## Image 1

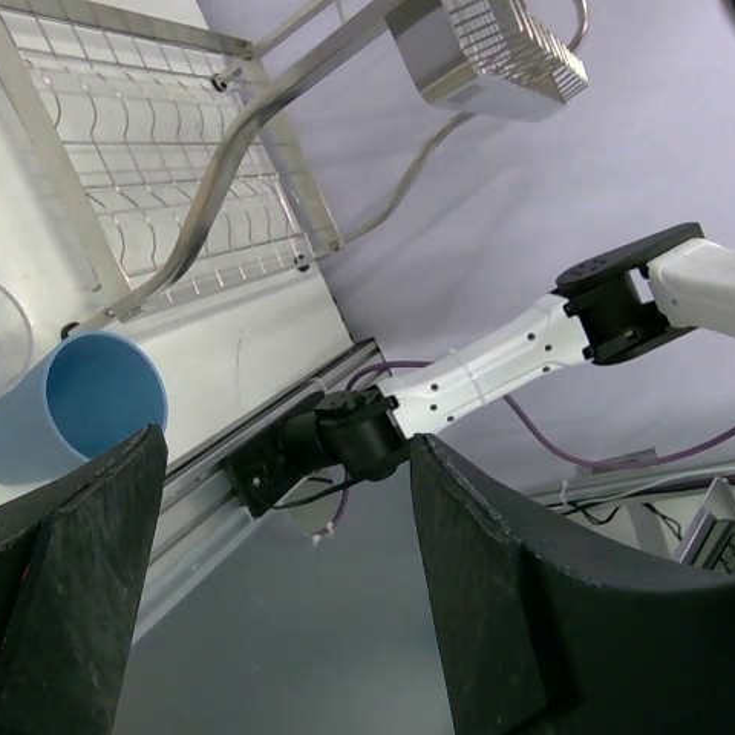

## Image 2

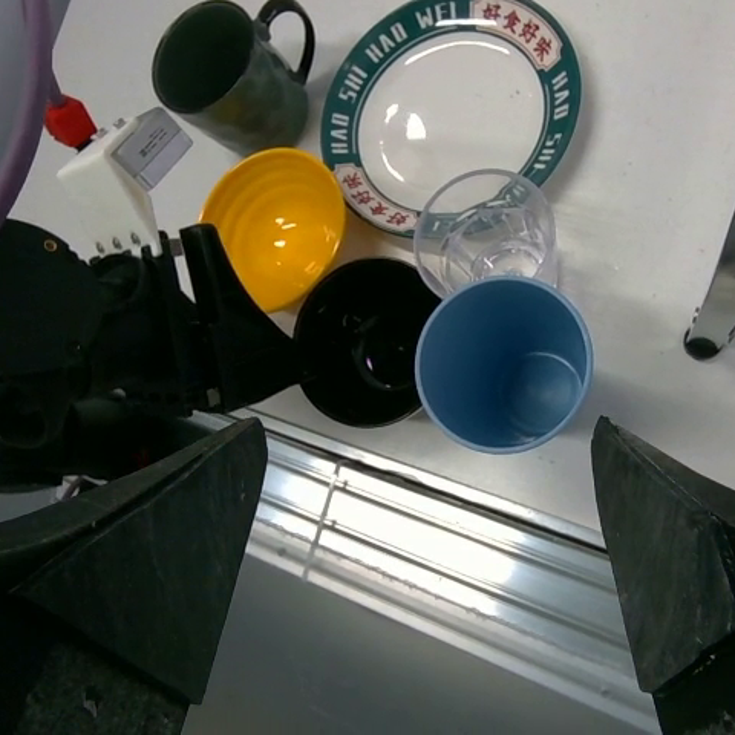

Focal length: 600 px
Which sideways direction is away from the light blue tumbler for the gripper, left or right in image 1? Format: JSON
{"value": "right"}

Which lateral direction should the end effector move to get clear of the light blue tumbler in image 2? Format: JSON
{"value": "left"}

